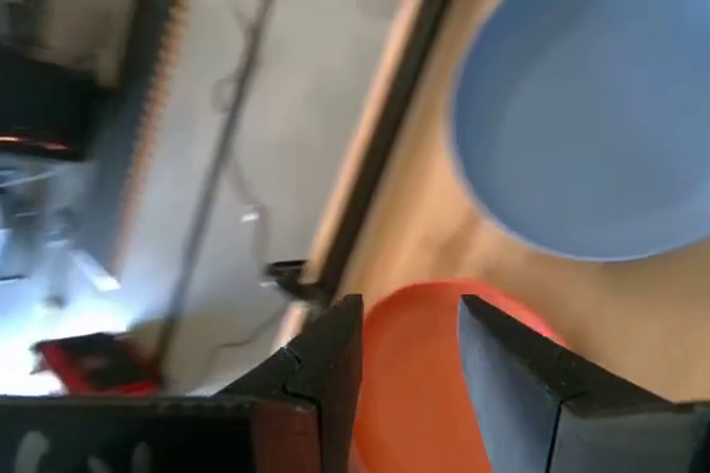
<question>The pale blue plate at x=625, y=97 remains still. In the picture, must the orange plate at x=417, y=434 travel down or up to get to it?</question>
<answer>Up.</answer>
<question>Comparing the gripper with the orange plate at x=417, y=434, is the gripper the one farther to the right?</question>
<answer>No.</answer>
<question>Taking the pale blue plate at x=625, y=97 as the fixed target, in which direction, right or left, must the orange plate at x=417, y=434 travel within the frame?</question>
<answer>Right.</answer>
<question>Picture the gripper moving 7.4 centimeters forward the way it points: would its fingertips end up past the orange plate at x=417, y=434?</question>
<answer>No.</answer>
